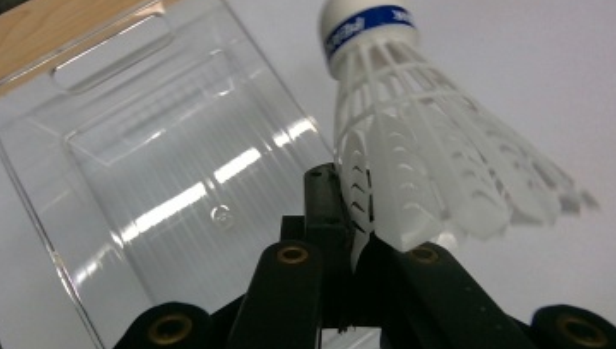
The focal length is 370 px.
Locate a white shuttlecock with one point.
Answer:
(416, 147)

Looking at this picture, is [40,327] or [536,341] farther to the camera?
[40,327]

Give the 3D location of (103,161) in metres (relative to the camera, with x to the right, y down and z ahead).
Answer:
(-0.153, -0.010, 0.274)

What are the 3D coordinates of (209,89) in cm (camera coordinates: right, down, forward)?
(-7.7, -6.6, 29.0)

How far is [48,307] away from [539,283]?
13.58 inches

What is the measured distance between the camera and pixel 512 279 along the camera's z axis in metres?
0.26

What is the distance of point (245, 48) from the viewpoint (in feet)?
0.98

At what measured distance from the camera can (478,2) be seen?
1.039ft

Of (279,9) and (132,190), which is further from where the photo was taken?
(279,9)

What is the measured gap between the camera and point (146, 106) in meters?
0.28

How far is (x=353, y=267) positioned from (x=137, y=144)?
0.800 ft

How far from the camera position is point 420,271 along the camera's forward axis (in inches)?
2.76

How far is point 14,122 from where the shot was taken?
11.07 inches

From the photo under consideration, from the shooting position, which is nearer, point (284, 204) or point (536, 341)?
point (536, 341)

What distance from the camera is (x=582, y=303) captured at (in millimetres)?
261

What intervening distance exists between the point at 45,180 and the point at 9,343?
0.11 meters

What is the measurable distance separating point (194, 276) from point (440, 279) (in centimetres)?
22.2

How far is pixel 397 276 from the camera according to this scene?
71 mm
